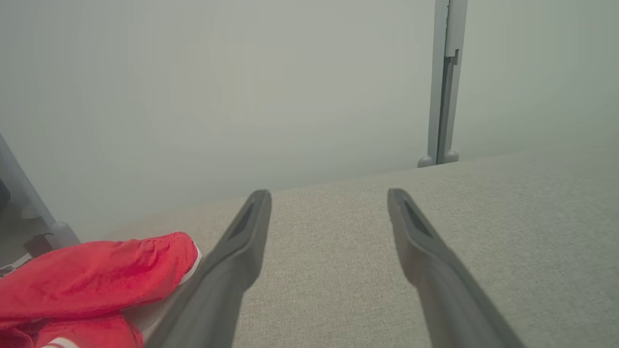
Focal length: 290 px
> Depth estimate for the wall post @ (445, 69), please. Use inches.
27.1 in, roughly.
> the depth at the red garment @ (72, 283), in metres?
That's 0.258 m.
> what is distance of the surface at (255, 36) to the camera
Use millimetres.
It's 612 mm away.
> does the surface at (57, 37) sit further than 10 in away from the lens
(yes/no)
yes
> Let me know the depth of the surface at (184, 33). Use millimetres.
598 mm.
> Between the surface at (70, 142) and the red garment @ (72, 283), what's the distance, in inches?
21.4 in or so.
